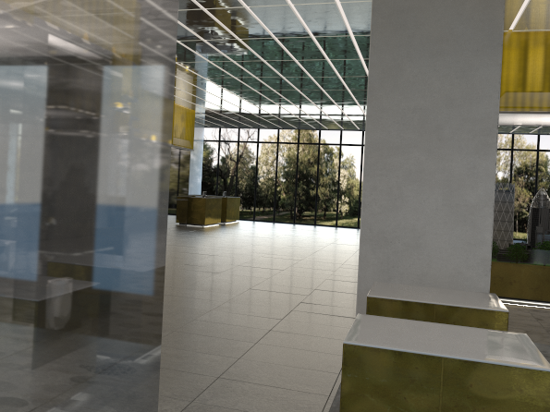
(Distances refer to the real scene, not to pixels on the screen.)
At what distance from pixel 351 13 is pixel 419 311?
9712 millimetres

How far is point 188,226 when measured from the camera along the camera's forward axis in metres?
40.7

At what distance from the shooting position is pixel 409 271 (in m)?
12.2

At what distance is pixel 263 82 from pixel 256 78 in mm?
1437

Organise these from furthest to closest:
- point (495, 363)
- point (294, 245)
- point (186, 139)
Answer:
point (186, 139), point (294, 245), point (495, 363)

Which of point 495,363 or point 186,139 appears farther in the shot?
point 186,139

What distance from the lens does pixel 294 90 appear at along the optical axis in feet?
102

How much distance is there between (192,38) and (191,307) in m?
8.29

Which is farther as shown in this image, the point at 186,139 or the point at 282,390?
the point at 186,139

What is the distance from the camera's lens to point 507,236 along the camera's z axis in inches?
874

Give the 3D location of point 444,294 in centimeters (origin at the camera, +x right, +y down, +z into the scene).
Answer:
(177, 98, 1002)

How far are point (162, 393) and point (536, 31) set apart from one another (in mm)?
14052

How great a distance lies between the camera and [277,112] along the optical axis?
133 feet

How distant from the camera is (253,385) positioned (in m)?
9.41

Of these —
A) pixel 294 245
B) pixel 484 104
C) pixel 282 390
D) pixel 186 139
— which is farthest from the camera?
pixel 186 139

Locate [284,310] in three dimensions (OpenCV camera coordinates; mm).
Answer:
(108, 1910, 15342)

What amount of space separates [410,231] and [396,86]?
204cm

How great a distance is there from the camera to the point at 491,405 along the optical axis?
243 inches

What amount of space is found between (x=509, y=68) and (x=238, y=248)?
12.3m

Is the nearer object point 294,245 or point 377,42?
point 377,42

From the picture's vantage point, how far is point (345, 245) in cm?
3540

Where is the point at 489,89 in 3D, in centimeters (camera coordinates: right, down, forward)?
(271, -159, 1205)

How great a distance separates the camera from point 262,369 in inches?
406
